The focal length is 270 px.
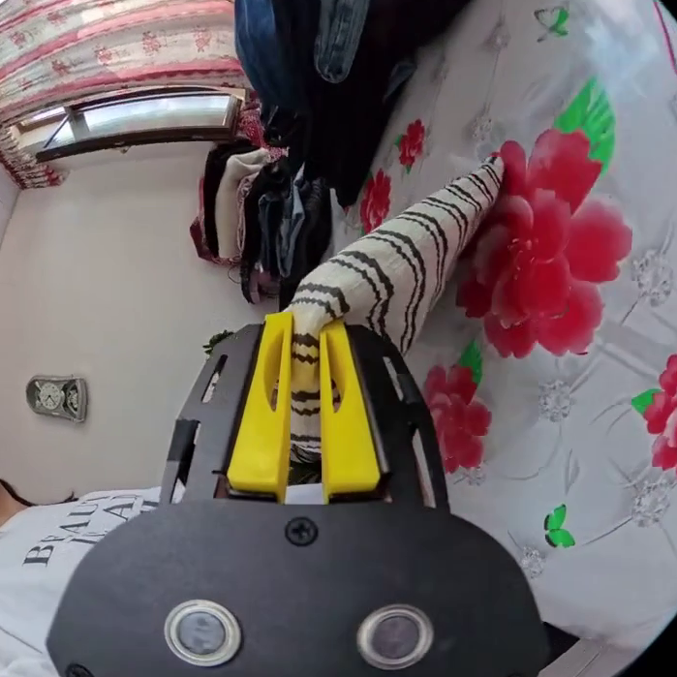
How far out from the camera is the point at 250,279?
152.2cm

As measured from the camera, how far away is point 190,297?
1.594 metres

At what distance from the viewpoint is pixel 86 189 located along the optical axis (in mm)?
1300

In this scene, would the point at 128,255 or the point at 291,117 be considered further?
the point at 128,255

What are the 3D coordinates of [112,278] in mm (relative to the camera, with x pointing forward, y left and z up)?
(1374, 1509, 391)

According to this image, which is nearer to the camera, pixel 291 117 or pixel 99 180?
pixel 291 117

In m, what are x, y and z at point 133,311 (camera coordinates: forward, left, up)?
(1.421, 1.329, 0.161)

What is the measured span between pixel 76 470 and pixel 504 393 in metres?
2.155

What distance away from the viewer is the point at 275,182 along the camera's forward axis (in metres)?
0.710

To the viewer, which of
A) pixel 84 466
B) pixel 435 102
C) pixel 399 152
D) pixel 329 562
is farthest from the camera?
pixel 84 466

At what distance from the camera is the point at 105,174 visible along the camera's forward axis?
4.500 feet

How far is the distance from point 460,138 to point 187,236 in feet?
6.184

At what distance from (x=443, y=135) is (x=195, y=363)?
1697mm

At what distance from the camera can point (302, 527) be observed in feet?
0.161

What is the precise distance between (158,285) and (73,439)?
1209 mm

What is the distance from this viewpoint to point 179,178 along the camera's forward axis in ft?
5.268

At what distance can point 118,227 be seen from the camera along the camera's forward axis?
4.635 feet

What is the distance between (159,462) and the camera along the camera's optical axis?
1.340m

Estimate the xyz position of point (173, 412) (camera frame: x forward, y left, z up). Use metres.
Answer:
(1.444, 1.004, -0.479)

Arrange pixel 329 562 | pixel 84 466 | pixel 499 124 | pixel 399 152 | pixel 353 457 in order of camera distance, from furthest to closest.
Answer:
pixel 84 466 > pixel 399 152 > pixel 499 124 > pixel 353 457 > pixel 329 562

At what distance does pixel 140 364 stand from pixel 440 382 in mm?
1733

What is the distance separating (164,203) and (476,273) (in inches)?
84.32

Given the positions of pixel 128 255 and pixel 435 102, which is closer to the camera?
pixel 435 102
